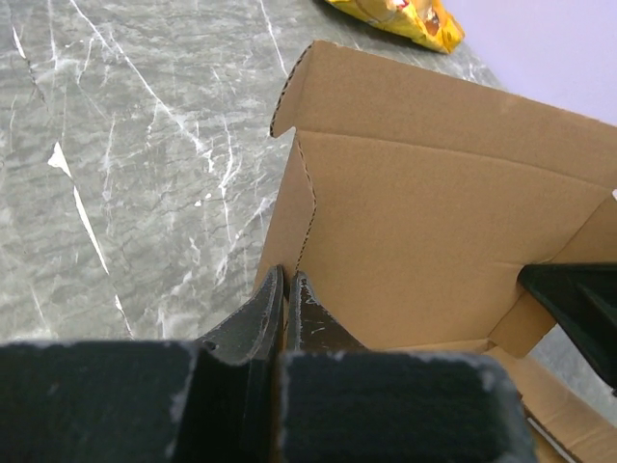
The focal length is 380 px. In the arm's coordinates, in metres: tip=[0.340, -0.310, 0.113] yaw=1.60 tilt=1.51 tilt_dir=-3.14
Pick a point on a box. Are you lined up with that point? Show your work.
Box: pixel (429, 183)
Spot straight below the gripper: (292, 278)
Offset right in the picture: about 0.055 m
Offset up in the picture: about 0.048 m
Picture right, in the arm's axes = (cos(yaw), sin(yaw)) = (cos(1.60), sin(1.60)) = (-0.029, 1.000)
Picture up, in the arm's axes = (-sin(yaw), cos(yaw)) = (-1.000, -0.029)
Move = offset right * picture right + offset up * picture up = 0.055 * (-0.029, 1.000) + 0.048 * (-1.000, -0.029) = (-0.050, 0.054) m
Goal = tip + move = (0.340, -0.310) + (-0.050, 0.054) = (0.290, -0.256) m
Length of the move = sqrt((-0.050)^2 + 0.054^2) = 0.074 m
Lined up (within 0.02 m)? 0.074 >= 0.02, so no
